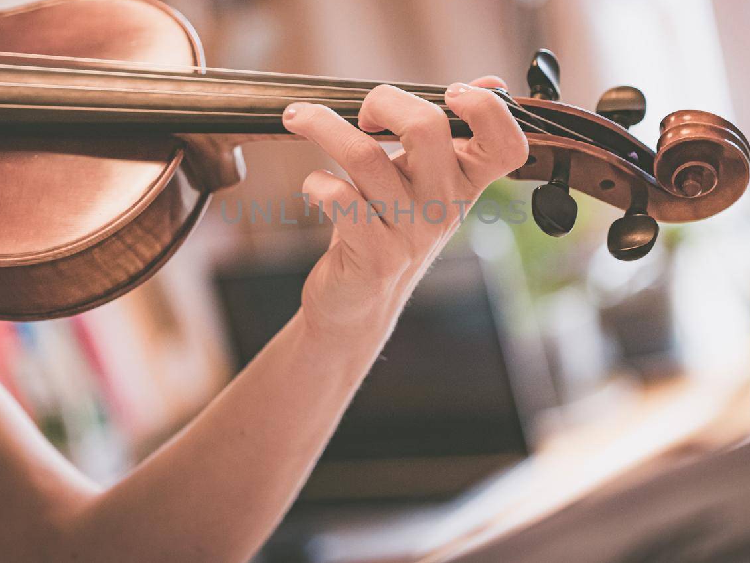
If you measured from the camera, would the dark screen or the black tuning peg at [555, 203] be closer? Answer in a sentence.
Between the dark screen and the black tuning peg at [555, 203], the one closer to the camera is the black tuning peg.
